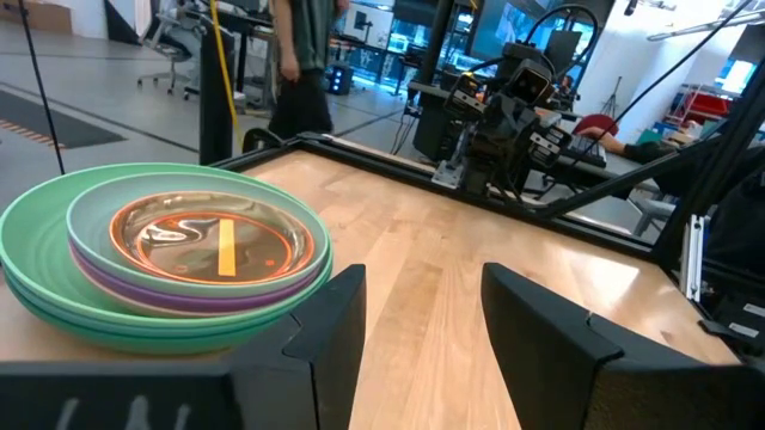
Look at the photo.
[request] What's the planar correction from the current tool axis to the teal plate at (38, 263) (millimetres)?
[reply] 242 millimetres left and 60 millimetres down
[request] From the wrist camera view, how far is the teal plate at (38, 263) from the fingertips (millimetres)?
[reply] 282 millimetres
